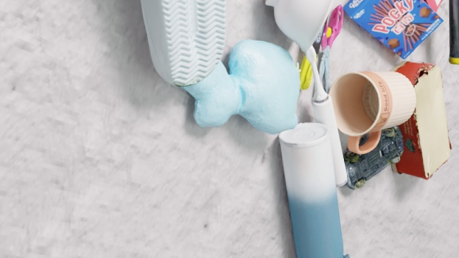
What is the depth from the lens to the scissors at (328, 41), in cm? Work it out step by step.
Edge pixels: (340, 5), (323, 89)
True size across the view ~ 11.3 cm
Size in the image = sqrt((340 - 323)**2 + (89 - 5)**2) = 86 px
Focal length ~ 680 px
Depth = focal length * true size / size in the image = 680 * 11.3 / 86 = 89.3 cm
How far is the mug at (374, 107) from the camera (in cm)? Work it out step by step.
Edge pixels: (333, 107), (415, 107)
True size across the view ~ 11.2 cm
Size in the image = 415 - 333 = 82 px
Depth = focal length * true size / size in the image = 680 * 11.2 / 82 = 92.9 cm
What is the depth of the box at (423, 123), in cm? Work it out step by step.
Edge pixels: (422, 62), (422, 178)
True size across the view ~ 17.8 cm
Size in the image = 178 - 62 = 116 px
Depth = focal length * true size / size in the image = 680 * 17.8 / 116 = 104.3 cm
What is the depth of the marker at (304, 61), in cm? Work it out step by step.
Edge pixels: (327, 17), (301, 90)
True size across the view ~ 9.7 cm
Size in the image = sqrt((327 - 301)**2 + (90 - 17)**2) = 77 px
Depth = focal length * true size / size in the image = 680 * 9.7 / 77 = 85.7 cm
